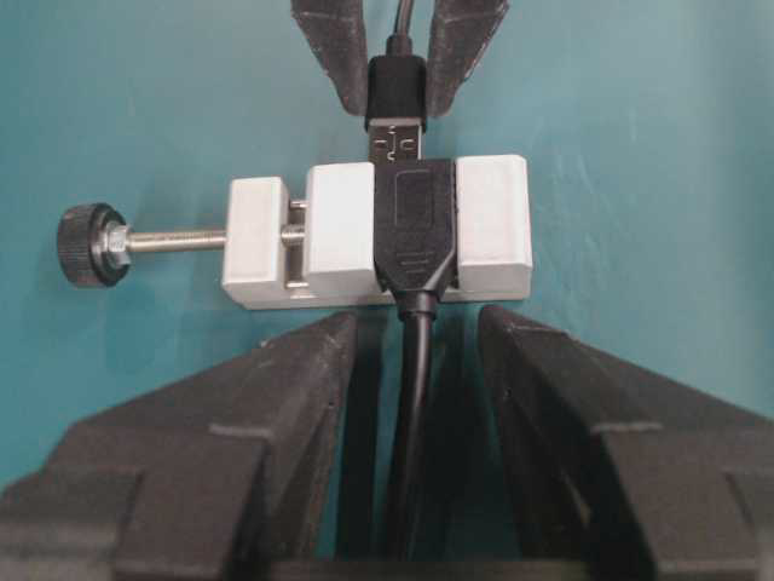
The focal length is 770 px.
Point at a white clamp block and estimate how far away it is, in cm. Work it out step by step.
Pixel: (254, 259)
Endpoints: (253, 301), (256, 178)
Size in the image = √((256 − 253)² + (301 − 178)²) = 123 px
Real size ≈ 2.4 cm
Depth = focal length × real size / size in the image = 770 × 2.4 / 123 = 15.0 cm
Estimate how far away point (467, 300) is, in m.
0.16
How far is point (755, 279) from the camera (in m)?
0.15
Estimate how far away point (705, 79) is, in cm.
17.5
